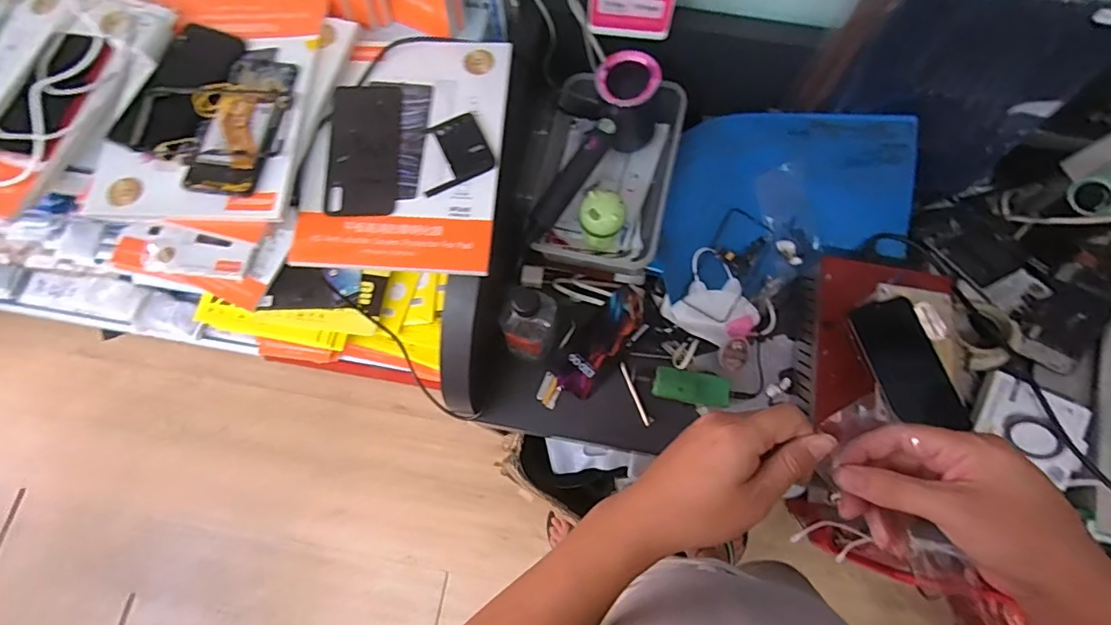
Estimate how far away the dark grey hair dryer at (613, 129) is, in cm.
62.4
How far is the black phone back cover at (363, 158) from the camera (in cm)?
53.2
